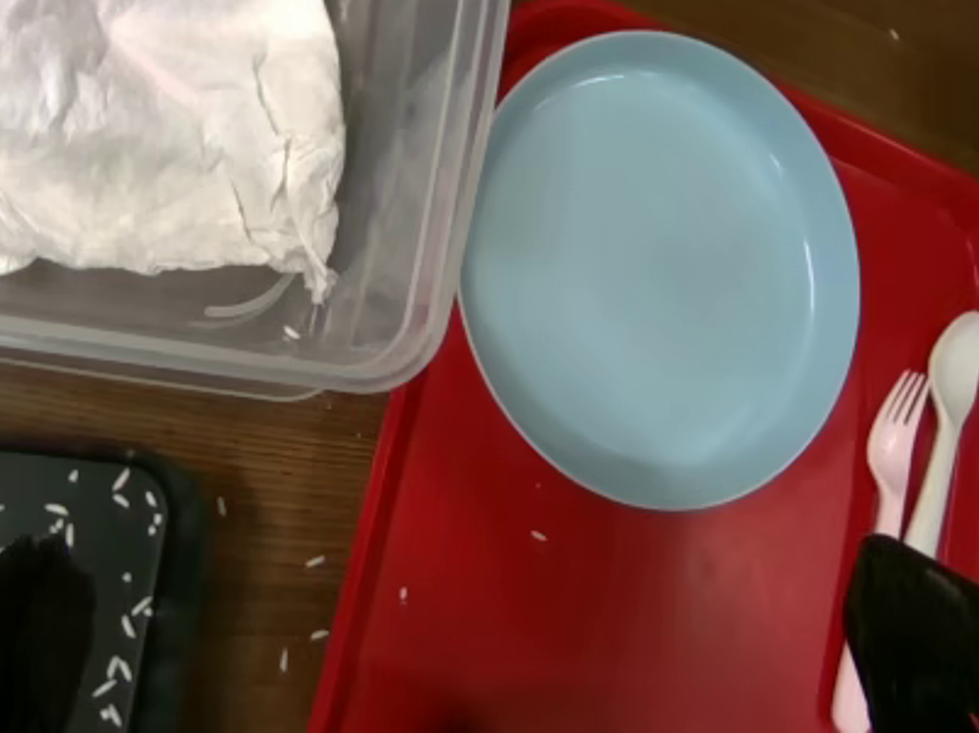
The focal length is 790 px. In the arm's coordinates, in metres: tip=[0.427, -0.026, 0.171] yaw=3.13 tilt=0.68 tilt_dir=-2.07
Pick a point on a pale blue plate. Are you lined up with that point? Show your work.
Pale blue plate: pixel (658, 269)
Going straight down, the gripper lands at: (274, 463)
Gap right in the image ≈ 0.149 m
Gap up in the image ≈ 0.076 m
Image right, in the arm's axes = (cos(yaw), sin(yaw)) = (cos(3.13), sin(3.13)) = (-1.000, 0.012)
Image up, in the arm's axes = (-sin(yaw), cos(yaw)) = (-0.012, -1.000)
Move = gap right × image right + gap up × image up = 0.149 × (-1.000, 0.012) + 0.076 × (-0.012, -1.000) = (-0.150, -0.074) m
New position = tip + move = (0.427, -0.026) + (-0.150, -0.074) = (0.277, -0.100) m
Distance to move = √((-0.150)² + (-0.074)²) = 0.167 m
Lined up (within 0.02 m)? 0.167 ≥ 0.02, so no
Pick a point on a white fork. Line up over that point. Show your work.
White fork: pixel (892, 439)
Going straight down, the gripper lands at: (274, 463)
Gap right in the image ≈ 0.270 m
Gap up in the image ≈ 0.006 m
Image right, in the arm's axes = (cos(yaw), sin(yaw)) = (cos(3.13), sin(3.13)) = (-1.000, 0.012)
Image up, in the arm's axes = (-sin(yaw), cos(yaw)) = (-0.012, -1.000)
Move = gap right × image right + gap up × image up = 0.270 × (-1.000, 0.012) + 0.006 × (-0.012, -1.000) = (-0.270, -0.003) m
New position = tip + move = (0.427, -0.026) + (-0.270, -0.003) = (0.157, -0.029) m
Distance to move = √((-0.270)² + (-0.003)²) = 0.270 m
Lined up before moving (within 0.02 m)? 0.270 ≥ 0.02, so no
